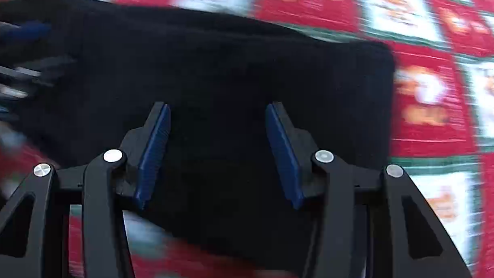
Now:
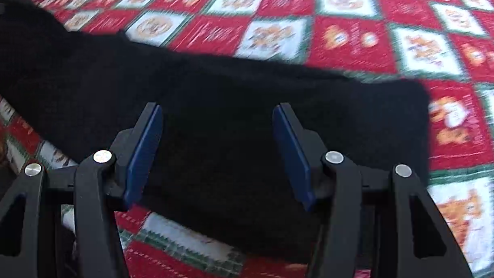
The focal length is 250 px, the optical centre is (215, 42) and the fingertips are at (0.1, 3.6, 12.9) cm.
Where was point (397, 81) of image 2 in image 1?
[360, 41]
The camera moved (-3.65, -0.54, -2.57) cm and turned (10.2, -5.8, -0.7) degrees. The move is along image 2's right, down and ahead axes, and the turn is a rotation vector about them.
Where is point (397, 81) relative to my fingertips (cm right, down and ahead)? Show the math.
Same point in image 1: (360, 41)
Lens distortion: too large to triangulate
Estimated depth ≈ 16.5 cm
Right of the camera ≈ 15.1 cm
Down from the camera ≈ 3.2 cm
Offset = (right, down, depth) - fingertips = (15.1, 3.2, 16.5) - (0.1, 3.6, 12.9) = (15.0, -0.4, 3.6) cm
If I closed now, would that point be between the fingertips? no
